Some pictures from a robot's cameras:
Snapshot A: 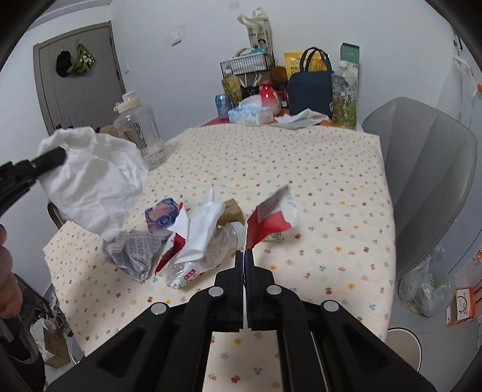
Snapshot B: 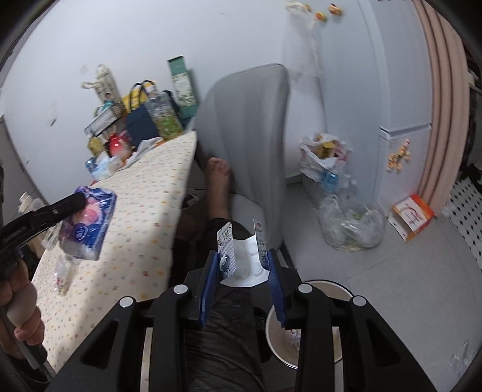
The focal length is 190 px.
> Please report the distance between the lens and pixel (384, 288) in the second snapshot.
Approx. 24.8 inches.
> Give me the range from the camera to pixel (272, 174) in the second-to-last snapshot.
Approx. 13.2 inches.
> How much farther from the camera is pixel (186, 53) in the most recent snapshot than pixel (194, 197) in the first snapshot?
15.1 inches.
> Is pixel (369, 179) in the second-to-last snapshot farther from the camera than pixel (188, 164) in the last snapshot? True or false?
False.
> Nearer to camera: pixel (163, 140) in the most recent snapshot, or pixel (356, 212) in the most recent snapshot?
Pixel (163, 140) in the most recent snapshot.
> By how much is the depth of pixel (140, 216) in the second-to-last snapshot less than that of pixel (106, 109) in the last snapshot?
15.8 inches.
